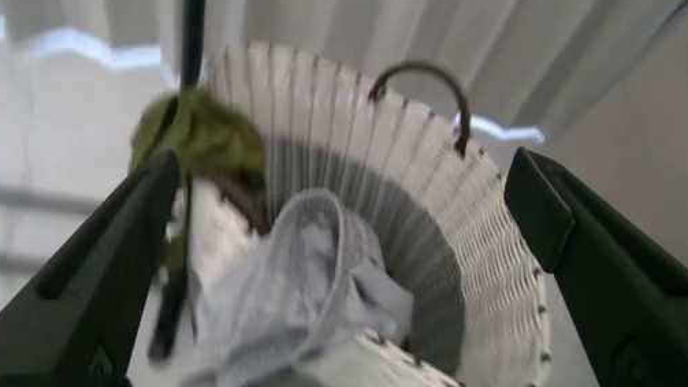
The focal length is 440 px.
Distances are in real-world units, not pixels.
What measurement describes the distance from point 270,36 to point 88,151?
0.538 meters

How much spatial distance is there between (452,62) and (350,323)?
3.231 feet

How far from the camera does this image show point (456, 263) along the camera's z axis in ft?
1.971

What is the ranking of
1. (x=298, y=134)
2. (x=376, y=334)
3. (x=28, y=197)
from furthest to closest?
1. (x=28, y=197)
2. (x=298, y=134)
3. (x=376, y=334)

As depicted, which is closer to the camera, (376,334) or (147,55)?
(376,334)

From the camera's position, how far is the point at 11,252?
759mm

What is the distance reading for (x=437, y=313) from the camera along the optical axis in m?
0.624

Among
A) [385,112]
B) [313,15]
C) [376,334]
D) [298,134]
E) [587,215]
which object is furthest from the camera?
[313,15]

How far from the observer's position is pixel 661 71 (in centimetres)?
96.6

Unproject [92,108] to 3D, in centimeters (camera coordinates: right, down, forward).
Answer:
(-61.6, -20.7, 102.3)

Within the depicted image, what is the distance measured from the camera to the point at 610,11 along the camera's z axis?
1.104 metres

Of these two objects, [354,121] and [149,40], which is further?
[149,40]

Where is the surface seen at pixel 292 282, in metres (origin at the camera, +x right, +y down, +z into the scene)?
(-0.042, 0.070, 0.352)

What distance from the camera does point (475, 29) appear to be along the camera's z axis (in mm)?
1115

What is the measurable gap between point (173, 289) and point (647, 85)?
1064 mm

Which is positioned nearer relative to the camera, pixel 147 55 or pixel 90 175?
pixel 90 175

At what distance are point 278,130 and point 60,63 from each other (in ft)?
2.567

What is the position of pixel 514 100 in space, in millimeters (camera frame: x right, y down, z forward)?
(495, -273, 1313)

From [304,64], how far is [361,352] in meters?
0.409

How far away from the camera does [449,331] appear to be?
58.6 centimetres

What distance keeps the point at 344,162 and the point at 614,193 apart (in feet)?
2.234

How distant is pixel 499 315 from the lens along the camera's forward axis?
493mm

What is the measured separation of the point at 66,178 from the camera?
2.902 feet
